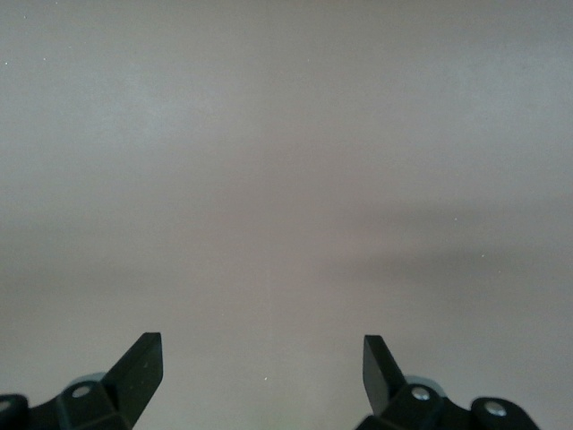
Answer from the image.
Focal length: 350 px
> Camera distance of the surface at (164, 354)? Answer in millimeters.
603 millimeters
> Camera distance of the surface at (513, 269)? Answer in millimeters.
565 millimeters
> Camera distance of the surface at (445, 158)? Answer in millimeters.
532 millimeters
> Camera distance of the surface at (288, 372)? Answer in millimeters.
607 millimeters
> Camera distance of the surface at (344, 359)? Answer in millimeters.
601 millimeters
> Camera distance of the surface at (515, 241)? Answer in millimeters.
556 millimeters
